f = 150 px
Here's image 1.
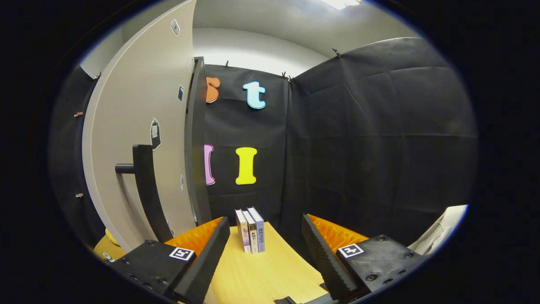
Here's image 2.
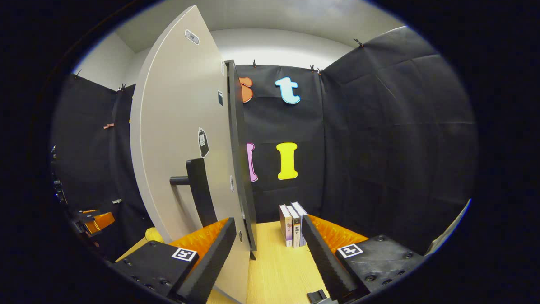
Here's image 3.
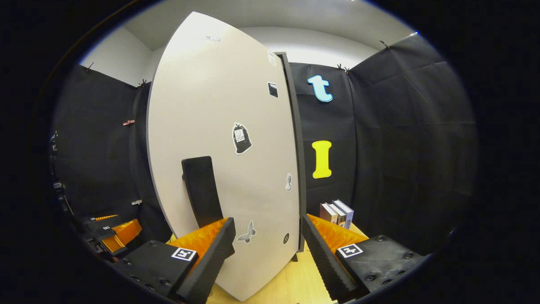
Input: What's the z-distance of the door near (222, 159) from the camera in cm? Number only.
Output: 20.3
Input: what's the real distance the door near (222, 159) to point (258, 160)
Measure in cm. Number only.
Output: 8.8
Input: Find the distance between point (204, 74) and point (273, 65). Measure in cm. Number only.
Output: 27.0
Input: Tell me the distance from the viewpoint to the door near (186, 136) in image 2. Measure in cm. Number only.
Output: 19.0
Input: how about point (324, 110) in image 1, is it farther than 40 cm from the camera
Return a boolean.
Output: True
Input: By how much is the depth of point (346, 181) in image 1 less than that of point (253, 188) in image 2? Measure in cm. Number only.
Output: 40.3
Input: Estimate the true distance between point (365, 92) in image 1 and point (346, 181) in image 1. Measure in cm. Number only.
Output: 55.2
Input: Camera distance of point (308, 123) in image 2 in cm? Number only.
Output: 118.7
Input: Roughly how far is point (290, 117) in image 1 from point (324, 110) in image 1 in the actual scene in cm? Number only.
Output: 43.9
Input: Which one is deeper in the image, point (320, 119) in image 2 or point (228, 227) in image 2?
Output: point (320, 119) in image 2
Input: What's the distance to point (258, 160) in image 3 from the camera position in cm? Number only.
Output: 27.7
